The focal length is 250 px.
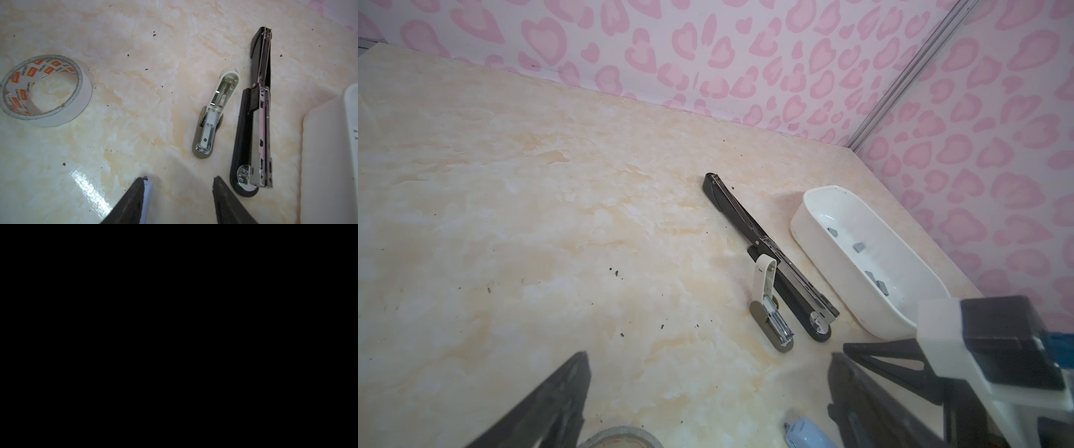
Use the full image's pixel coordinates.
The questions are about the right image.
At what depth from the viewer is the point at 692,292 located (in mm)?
311

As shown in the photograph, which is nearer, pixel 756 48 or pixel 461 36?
pixel 461 36

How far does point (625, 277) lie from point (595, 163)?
19.4cm

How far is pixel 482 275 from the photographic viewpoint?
0.24m

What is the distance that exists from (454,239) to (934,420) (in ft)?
1.93

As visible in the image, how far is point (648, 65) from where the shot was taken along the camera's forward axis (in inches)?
21.61

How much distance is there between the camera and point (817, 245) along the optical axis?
0.40m

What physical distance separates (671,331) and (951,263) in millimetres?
682

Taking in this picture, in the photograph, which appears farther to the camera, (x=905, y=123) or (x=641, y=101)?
(x=905, y=123)

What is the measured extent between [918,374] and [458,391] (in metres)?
0.38

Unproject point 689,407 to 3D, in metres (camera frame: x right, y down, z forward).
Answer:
(-0.016, 0.161, 0.235)

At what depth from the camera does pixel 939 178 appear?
2.201 feet

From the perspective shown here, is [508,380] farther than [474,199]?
No

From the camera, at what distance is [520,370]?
211 millimetres

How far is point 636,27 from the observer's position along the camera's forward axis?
0.50 metres

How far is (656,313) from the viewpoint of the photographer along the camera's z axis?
28.0 cm

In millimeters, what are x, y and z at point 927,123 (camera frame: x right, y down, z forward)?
(616, -262, 697)

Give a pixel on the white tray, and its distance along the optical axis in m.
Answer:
(834, 267), 0.378 m
